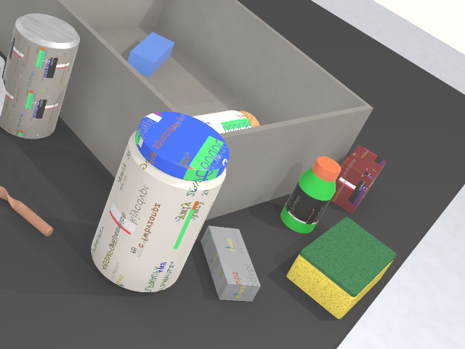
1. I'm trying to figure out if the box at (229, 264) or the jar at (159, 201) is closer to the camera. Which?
It's the jar.
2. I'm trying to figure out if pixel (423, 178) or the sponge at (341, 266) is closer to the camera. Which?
It's the sponge at (341, 266).
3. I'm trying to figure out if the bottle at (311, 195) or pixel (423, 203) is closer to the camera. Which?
It's the bottle at (311, 195).
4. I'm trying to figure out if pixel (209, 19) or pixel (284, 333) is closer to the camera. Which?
It's pixel (284, 333).
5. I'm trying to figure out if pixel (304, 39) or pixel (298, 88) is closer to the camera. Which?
It's pixel (298, 88).
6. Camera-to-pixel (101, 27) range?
The camera is 1.028 metres from pixel (101, 27).
